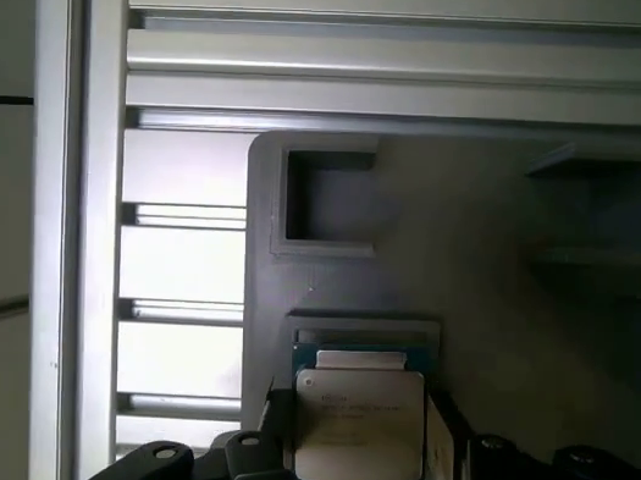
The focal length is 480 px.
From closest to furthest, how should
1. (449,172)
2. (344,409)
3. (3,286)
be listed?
(344,409) → (449,172) → (3,286)

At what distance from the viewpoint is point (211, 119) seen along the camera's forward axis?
0.654 feet

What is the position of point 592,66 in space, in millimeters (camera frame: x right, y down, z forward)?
(109, -70, 195)

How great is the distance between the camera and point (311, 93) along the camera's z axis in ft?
0.649

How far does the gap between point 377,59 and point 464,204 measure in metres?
0.068

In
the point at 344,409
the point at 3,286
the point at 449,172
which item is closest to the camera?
the point at 344,409

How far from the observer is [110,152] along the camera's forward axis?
0.655 ft

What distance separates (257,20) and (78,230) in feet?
0.374

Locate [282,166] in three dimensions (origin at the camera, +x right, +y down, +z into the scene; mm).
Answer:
(-12, -23, 154)

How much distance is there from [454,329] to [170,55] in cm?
15.9

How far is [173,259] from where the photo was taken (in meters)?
0.199

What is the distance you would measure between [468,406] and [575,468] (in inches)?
3.50

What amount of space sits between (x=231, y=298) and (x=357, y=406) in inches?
2.82

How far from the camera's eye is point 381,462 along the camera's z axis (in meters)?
0.155

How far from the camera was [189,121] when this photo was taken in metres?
0.200

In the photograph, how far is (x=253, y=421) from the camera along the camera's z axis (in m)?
0.190

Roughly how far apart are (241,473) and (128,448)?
128 millimetres

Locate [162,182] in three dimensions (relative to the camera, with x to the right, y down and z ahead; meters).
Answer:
(-0.065, -0.023, 0.199)

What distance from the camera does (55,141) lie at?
0.653 feet

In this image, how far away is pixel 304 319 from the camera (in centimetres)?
18.2

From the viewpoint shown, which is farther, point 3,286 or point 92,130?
point 3,286

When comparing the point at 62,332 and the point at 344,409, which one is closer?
the point at 344,409

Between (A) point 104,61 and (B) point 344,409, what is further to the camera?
(A) point 104,61
